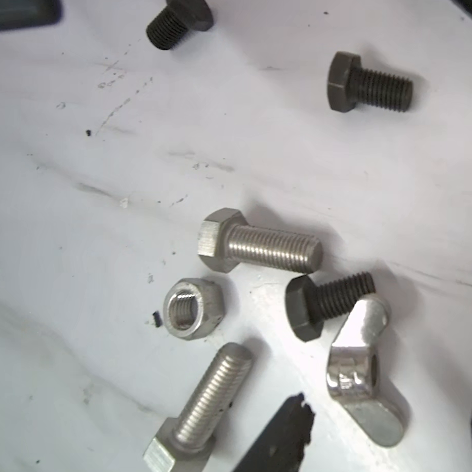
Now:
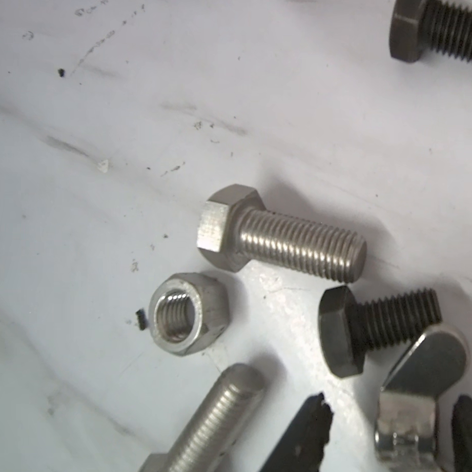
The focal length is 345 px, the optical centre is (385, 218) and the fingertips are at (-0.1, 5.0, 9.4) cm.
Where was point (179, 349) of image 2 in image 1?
[186, 335]
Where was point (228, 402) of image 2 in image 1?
[225, 369]
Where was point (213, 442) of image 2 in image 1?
[215, 400]
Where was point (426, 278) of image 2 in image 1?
[366, 266]
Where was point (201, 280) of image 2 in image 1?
[202, 282]
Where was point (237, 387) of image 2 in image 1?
[231, 358]
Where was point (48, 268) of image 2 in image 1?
[81, 286]
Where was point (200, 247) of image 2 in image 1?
[200, 254]
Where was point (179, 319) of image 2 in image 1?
[186, 313]
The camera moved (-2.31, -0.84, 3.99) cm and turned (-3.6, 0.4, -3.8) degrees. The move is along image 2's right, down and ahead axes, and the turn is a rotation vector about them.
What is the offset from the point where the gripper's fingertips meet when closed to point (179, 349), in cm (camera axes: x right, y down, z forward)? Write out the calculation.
Same point in image 1: (186, 335)
Lens distortion: small
Corrected for the turn = (186, 335) rotated by (3.6, -0.4, 3.8) degrees = (180, 299)
Disparity in y = 299 - 349 = -50 px
Pixels from centre = 299 - 218 = 81 px
Depth = (focal length * move down - pixels from centre * move ahead) / disparity = (345 * (-0.84) - 81 * 3.99) / (-50) = (-289.8 - 323.19) / (-50) = -612.99 / (-50) = 12.3 cm
Right of the camera ≈ -7.4 cm
Down from the camera ≈ 4.4 cm
Offset = (right, down, depth) - fingertips = (-7.4, 4.4, 12.3) - (-0.1, 5.0, 9.4) = (-7.3, -0.6, 2.9) cm
If I closed now, would that point be between the fingertips? no
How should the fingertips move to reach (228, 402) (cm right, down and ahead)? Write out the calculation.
Same point in image 1: (225, 369)
Lens distortion: small
Corrected for the turn = (225, 369) rotated by (3.6, -0.4, 3.8) degrees = (217, 334)
Disparity in y = 334 - 402 = -68 px
Pixels from centre = 334 - 218 = 116 px
Depth = (focal length * move down - pixels from centre * move ahead) / disparity = (345 * (-0.84) - 116 * 3.99) / (-68) = (-289.8 - 462.84) / (-68) = -752.64 / (-68) = 11.1 cm
Right of the camera ≈ -5.0 cm
Down from the camera ≈ 5.6 cm
Offset = (right, down, depth) - fingertips = (-5.0, 5.6, 11.1) - (-0.1, 5.0, 9.4) = (-4.9, 0.6, 1.7) cm
If I closed now, would that point be between the fingertips? maybe
